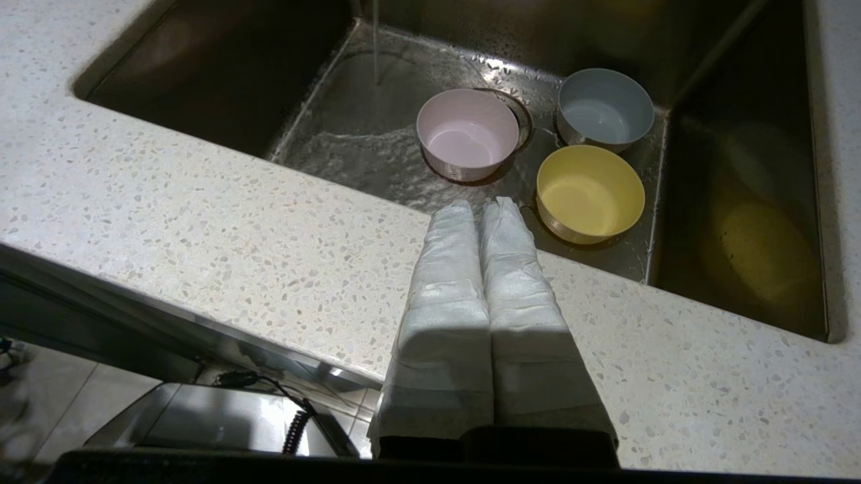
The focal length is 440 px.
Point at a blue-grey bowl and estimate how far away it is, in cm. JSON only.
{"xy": [605, 107], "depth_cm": 58.5}
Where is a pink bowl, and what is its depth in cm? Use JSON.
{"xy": [467, 134], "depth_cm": 56.5}
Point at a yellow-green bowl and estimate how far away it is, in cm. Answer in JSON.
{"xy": [590, 193], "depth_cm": 52.4}
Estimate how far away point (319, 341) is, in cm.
21.9
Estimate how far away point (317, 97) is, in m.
0.603
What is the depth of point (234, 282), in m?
0.232
